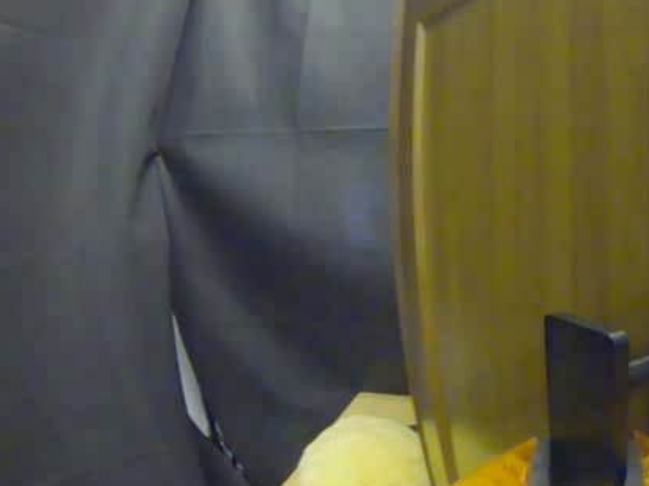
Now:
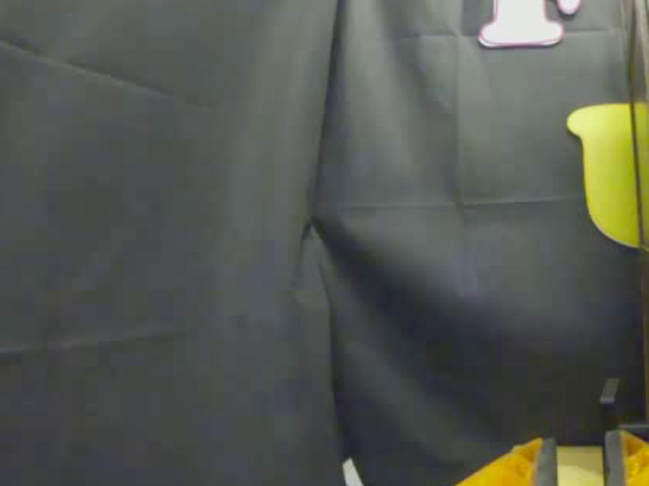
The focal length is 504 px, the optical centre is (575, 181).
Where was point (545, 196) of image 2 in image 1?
[383, 123]
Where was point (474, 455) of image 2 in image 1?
[322, 402]
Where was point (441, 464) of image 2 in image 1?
[292, 411]
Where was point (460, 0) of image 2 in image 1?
out of view
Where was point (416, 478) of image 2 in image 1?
[272, 426]
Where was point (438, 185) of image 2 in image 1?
[276, 113]
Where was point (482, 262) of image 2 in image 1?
[314, 194]
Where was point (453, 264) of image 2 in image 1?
[287, 195]
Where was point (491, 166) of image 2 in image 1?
[330, 94]
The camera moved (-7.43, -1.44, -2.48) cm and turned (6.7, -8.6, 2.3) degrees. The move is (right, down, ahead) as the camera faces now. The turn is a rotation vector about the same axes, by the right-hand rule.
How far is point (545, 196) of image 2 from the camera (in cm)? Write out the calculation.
Same point in image 1: (383, 123)
Lens distortion: too large to triangulate
Depth: about 43.7 cm
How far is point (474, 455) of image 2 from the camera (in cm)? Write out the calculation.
Same point in image 1: (322, 402)
Lens distortion: too large to triangulate
Depth: about 39.9 cm
